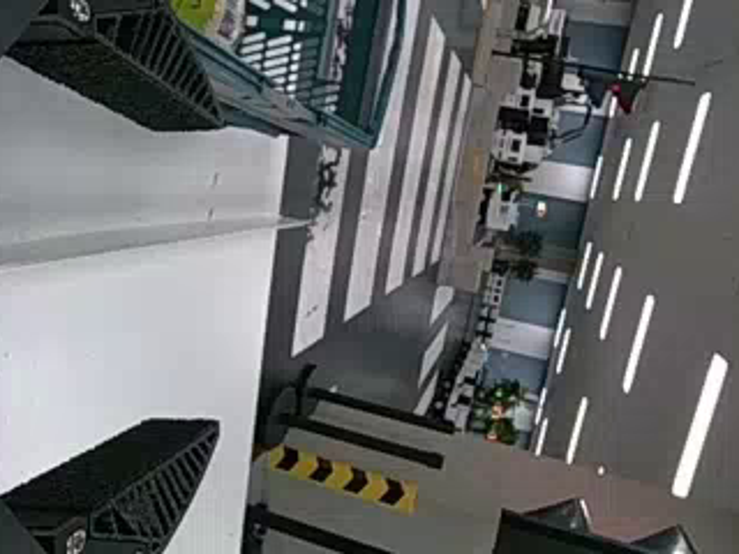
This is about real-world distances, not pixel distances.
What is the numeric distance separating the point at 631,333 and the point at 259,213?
22.927 feet

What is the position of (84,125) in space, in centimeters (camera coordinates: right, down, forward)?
(-19.5, -10.4, 35.8)

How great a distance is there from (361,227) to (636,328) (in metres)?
4.708

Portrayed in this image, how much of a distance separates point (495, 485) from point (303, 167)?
1925mm

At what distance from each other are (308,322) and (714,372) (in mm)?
3144

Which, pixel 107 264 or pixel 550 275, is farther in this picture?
pixel 550 275

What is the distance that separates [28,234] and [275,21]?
0.901ft

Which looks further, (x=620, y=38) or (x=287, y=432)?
(x=620, y=38)

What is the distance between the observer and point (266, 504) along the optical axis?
266.9 cm

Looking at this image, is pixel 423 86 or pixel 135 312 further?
pixel 423 86

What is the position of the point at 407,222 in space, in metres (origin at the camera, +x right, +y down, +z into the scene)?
(0.349, -0.486, 4.482)

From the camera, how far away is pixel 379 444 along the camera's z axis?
243.5 centimetres

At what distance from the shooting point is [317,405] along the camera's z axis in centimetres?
321.5

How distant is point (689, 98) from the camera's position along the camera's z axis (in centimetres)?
608.0

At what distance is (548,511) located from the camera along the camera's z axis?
1.795m

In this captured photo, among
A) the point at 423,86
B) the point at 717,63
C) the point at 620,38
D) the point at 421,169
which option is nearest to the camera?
the point at 423,86

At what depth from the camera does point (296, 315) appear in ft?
8.704

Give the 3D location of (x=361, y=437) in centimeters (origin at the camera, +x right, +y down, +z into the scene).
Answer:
(-3.5, 78.9, 247.0)

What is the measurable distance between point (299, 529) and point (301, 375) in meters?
1.201

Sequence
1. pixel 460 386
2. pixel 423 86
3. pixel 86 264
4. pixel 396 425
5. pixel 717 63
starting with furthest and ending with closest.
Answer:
pixel 460 386 → pixel 717 63 → pixel 423 86 → pixel 396 425 → pixel 86 264

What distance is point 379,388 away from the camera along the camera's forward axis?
4.910 metres

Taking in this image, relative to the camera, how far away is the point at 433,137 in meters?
4.681

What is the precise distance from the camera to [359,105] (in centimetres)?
43.1
